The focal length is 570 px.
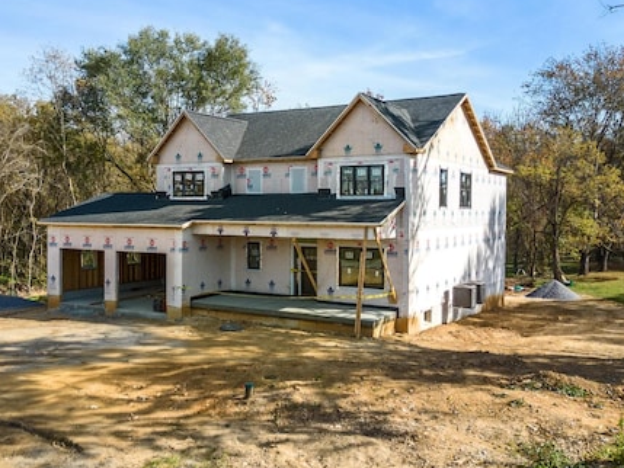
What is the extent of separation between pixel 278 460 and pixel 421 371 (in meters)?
5.92

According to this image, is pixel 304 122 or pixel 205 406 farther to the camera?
pixel 304 122

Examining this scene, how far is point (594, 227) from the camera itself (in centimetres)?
3675

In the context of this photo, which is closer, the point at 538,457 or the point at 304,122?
the point at 538,457

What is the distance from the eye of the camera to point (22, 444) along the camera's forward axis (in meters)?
8.44

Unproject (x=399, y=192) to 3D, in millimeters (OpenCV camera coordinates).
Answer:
(2966, -1437, 19794)

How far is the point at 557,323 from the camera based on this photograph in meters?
23.8

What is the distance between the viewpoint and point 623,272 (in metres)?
44.7

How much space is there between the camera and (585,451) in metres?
8.72

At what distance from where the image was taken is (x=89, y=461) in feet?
25.7

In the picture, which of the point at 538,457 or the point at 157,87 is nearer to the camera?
the point at 538,457

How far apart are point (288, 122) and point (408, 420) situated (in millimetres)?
17432

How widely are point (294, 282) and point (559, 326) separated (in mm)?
10461

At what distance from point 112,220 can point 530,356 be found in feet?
50.5

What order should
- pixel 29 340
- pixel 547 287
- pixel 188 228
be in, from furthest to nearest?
pixel 547 287
pixel 188 228
pixel 29 340

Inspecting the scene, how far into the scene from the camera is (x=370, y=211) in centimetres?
1879

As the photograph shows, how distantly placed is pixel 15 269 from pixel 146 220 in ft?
45.3

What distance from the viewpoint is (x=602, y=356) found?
16.6m

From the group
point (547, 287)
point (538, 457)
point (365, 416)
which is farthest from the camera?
point (547, 287)

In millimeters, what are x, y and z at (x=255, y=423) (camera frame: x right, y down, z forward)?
(-970, 3198, 9567)

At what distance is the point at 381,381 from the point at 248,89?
104 feet

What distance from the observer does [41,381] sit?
39.7 ft

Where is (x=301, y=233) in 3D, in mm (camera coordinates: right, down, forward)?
(-359, -31, 18532)
